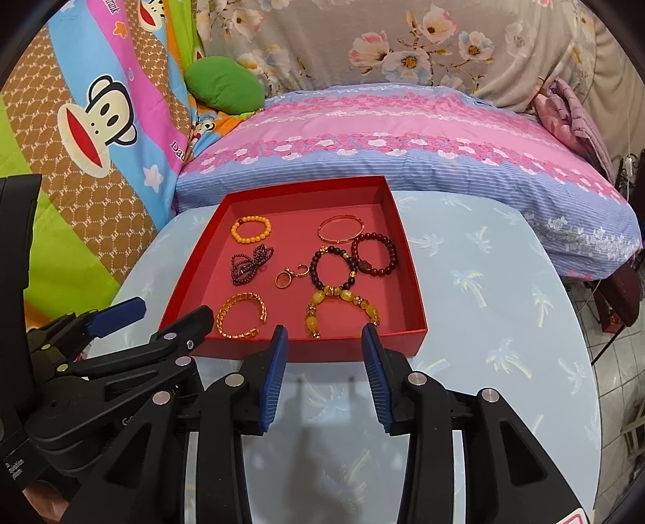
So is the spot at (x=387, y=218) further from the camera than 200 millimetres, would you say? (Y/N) Y
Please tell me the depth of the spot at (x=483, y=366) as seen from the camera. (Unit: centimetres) Roughly 18.2 centimetres from the viewpoint.
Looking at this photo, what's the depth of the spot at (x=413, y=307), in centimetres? Depth: 20.2 centimetres.
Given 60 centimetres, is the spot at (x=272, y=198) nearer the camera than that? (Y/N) Y
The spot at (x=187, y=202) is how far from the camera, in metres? Roughly 0.488 metres from the viewpoint.
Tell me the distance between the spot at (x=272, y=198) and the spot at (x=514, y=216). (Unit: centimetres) Estimated: 38.2 centimetres.
